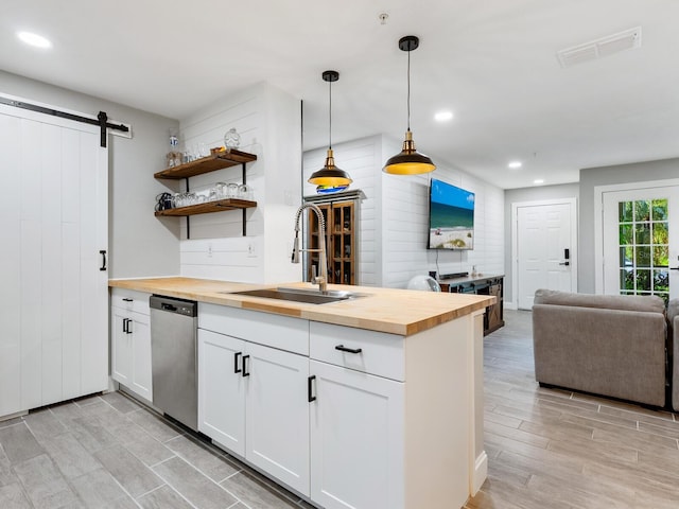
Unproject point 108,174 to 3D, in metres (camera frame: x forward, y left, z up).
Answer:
(3.25, 2.02, 0.70)

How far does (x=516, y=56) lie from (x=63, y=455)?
387 centimetres

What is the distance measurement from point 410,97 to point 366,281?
2.02m

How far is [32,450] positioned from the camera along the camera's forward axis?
2234mm

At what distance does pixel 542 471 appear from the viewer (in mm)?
2014

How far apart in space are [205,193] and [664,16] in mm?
3331

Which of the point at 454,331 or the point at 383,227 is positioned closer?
the point at 454,331

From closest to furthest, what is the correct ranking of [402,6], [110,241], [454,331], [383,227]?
[454,331]
[402,6]
[110,241]
[383,227]

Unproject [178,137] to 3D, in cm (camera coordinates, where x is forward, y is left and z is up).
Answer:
(376, 163, 119)

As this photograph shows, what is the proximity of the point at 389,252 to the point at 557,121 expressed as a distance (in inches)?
88.1

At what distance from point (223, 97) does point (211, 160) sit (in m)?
0.72

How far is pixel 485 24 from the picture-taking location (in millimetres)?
2240

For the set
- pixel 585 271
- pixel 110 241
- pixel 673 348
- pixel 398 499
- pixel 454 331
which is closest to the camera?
pixel 398 499

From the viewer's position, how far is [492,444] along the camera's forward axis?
7.55ft

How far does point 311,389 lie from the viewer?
1.60m

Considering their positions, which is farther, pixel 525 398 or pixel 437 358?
pixel 525 398

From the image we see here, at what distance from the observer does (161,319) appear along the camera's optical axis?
253 centimetres

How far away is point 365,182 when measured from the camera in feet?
14.3

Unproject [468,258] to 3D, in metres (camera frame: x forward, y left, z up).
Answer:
(6.38, -2.22, -0.06)

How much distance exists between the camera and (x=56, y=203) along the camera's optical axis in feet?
9.44

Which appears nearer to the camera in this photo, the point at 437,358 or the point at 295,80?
the point at 437,358

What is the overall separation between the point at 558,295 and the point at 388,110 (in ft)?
7.52

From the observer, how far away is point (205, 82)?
296 cm
